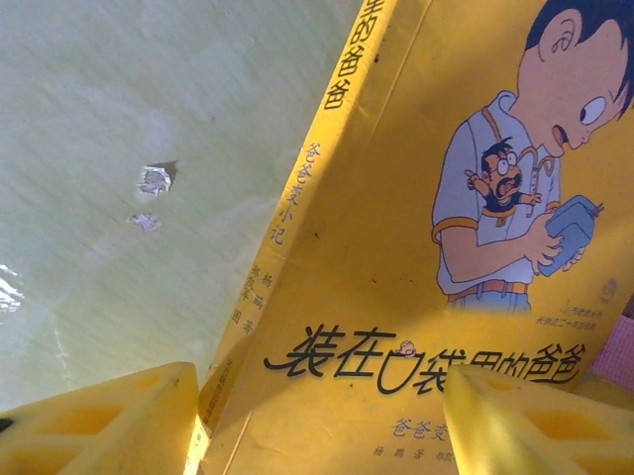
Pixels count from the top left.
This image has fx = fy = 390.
[INFO] 3D dist pixel column 226, row 92 to pixel column 312, row 197: 30 mm
[INFO] depth at pixel column 463, row 160: 98 mm
[INFO] pixel column 241, row 102 distance from viewpoint: 87 mm
[INFO] measured depth of pixel column 526, row 359: 131 mm
